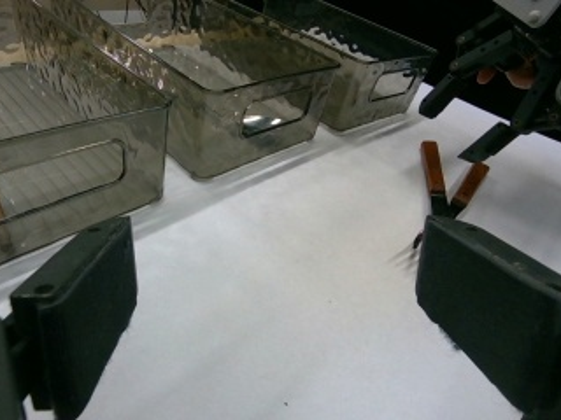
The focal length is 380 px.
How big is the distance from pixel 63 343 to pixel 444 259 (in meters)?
0.079

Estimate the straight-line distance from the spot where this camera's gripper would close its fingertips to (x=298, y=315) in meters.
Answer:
0.124

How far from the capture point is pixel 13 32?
1.144 feet

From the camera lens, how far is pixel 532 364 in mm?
69

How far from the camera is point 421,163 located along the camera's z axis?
402 mm

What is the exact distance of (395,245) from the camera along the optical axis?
29.3 centimetres

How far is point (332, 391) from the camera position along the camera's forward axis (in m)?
0.194

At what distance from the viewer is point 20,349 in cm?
5.9

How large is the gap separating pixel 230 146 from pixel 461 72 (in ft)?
0.689

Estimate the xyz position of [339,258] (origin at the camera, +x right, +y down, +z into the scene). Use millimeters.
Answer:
(40, 33, 269)

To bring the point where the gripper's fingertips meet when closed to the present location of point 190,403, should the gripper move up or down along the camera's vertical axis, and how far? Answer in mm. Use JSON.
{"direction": "down", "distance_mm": 83}

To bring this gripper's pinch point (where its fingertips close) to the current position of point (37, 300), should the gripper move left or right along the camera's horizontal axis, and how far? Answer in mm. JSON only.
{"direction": "left", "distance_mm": 41}

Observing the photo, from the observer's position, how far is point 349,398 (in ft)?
0.636

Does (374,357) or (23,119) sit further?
(23,119)

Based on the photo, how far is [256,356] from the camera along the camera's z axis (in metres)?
0.197

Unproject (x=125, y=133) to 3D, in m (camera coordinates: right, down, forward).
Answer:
(-0.088, -0.043, 0.208)

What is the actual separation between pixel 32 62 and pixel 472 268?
427 mm

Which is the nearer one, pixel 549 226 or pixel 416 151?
pixel 549 226

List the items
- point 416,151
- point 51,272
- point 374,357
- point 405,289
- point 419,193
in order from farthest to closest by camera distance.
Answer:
point 416,151, point 419,193, point 405,289, point 374,357, point 51,272

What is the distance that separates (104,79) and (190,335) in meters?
0.197

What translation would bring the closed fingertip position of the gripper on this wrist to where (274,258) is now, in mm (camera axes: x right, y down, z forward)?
(-5, 26, 140)

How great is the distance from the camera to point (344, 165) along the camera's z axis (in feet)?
1.194

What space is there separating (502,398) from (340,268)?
0.111m

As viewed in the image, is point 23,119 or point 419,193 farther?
point 419,193

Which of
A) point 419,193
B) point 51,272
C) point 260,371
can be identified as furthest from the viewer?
point 419,193

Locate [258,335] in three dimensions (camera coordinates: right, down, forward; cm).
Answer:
(-1.2, 6.8, 20.7)

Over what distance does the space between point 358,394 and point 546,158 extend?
17.01 inches
